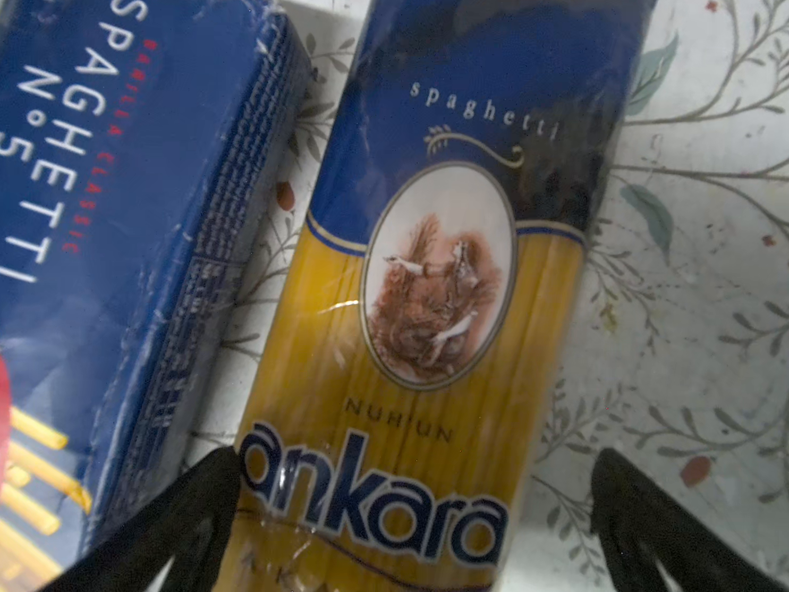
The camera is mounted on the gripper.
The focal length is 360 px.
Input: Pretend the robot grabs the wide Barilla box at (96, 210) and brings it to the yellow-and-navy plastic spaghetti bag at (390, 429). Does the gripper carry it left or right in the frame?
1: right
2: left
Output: 1
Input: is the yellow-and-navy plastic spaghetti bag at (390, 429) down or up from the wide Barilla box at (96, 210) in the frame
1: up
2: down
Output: 2
